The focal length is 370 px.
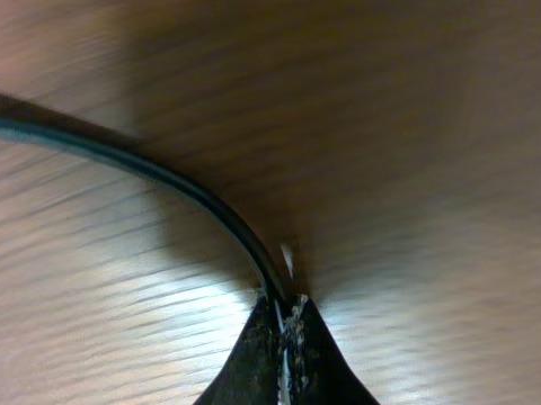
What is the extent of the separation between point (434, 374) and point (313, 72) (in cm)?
9.1

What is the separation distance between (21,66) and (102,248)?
0.041 metres

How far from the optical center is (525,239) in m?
0.083

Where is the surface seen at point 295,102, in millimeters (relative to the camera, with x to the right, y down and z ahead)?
(5, -19, 70)

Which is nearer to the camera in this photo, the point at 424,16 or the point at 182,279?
the point at 424,16

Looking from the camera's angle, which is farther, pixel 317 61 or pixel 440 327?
pixel 440 327

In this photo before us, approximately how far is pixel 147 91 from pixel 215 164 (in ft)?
0.063

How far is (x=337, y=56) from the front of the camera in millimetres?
67

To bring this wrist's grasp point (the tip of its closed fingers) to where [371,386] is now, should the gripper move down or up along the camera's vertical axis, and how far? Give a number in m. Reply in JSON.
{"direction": "down", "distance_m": 0.020}

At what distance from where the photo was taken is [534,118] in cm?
7.0

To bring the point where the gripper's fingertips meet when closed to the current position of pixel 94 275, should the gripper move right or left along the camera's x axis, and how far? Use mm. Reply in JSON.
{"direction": "left", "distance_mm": 45}

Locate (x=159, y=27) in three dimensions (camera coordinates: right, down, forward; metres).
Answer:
(-0.020, -0.031, 0.065)

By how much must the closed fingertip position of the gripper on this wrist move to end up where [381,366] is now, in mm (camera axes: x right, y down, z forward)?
(29, 12, 7)

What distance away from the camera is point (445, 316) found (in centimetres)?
9.4

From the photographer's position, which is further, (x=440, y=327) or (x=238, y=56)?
(x=440, y=327)

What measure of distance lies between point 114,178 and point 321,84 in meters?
0.047

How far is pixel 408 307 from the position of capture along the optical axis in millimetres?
93

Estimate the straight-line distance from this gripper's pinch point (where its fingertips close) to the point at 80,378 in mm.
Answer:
61

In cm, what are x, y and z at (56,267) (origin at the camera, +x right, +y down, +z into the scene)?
(-5.2, 1.6, 8.9)

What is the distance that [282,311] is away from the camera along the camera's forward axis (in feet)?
0.278

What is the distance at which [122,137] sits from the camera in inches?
2.93

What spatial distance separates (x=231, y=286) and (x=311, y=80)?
0.171 feet

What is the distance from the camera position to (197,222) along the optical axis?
83mm

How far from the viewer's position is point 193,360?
0.337 feet

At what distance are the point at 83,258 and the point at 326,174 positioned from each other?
6.0cm
